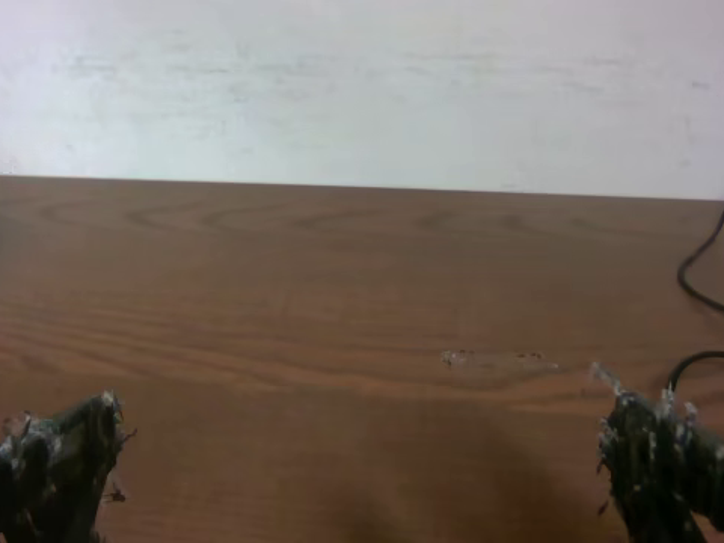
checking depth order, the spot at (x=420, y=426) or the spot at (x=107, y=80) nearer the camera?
spot at (x=420, y=426)
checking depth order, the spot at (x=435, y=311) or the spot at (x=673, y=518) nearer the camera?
spot at (x=673, y=518)
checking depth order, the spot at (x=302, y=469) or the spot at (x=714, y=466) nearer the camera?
spot at (x=714, y=466)
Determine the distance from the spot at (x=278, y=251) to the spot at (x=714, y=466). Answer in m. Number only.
0.442
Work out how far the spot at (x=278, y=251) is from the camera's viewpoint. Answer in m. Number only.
0.487
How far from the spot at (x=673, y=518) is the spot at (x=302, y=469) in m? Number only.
0.225
